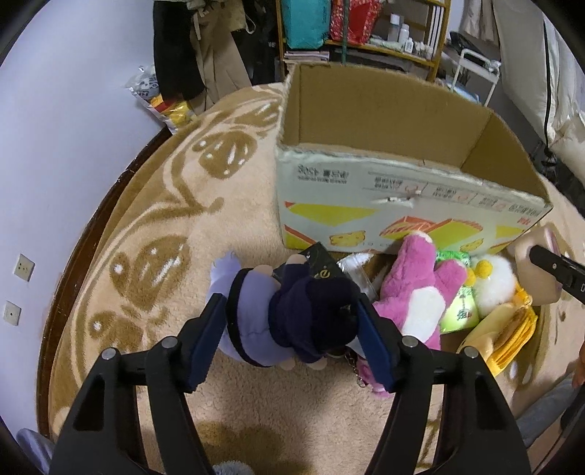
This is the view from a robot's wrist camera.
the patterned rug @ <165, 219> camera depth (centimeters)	23.4
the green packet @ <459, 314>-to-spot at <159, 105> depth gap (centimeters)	57.4
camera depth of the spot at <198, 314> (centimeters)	17.6
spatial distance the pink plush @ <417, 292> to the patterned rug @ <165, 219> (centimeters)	25.9
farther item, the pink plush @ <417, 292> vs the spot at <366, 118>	spot at <366, 118>
